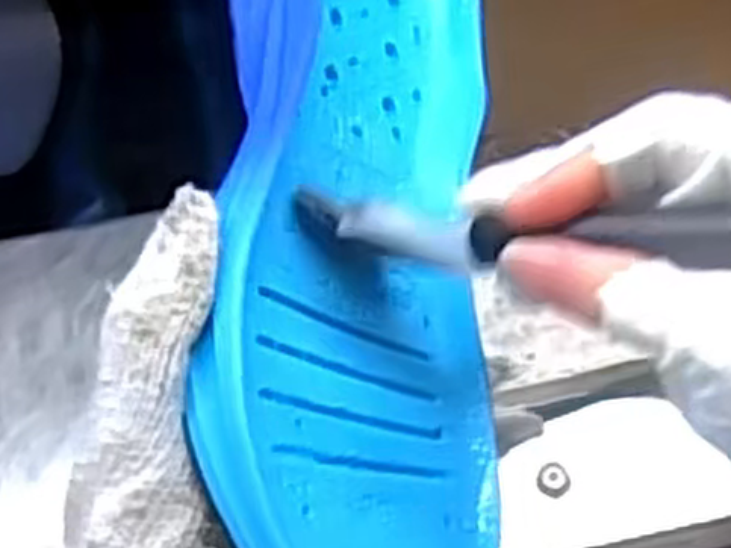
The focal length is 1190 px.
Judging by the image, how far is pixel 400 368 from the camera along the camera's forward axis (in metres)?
0.356

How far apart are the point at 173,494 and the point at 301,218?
8.8cm

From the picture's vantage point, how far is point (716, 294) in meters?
0.272

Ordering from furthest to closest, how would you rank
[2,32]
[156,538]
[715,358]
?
[2,32], [156,538], [715,358]

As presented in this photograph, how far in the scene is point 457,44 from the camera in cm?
40.3

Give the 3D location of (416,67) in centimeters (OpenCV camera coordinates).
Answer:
(1.7, -6.9, 39.7)

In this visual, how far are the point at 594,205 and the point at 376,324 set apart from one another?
3.47 inches

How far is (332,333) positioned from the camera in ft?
1.123

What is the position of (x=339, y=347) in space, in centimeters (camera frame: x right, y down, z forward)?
(-0.7, 2.1, 34.3)

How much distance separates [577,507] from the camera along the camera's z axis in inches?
22.43

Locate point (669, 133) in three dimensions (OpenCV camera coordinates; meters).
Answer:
(0.073, -0.034, 0.285)

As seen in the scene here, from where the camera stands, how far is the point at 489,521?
344mm

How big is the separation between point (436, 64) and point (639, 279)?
145 mm

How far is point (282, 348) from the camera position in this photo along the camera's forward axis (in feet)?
1.068

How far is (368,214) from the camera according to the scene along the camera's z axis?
328 millimetres

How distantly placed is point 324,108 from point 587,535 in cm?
29.0

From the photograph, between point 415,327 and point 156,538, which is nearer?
point 156,538

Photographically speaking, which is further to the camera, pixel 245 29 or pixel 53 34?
pixel 53 34

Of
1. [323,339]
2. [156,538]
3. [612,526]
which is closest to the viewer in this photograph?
[156,538]

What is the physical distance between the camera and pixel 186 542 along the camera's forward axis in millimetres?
306

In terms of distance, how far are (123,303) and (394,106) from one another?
0.123 m

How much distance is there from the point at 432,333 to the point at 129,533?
11.4 cm

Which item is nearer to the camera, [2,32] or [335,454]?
[335,454]
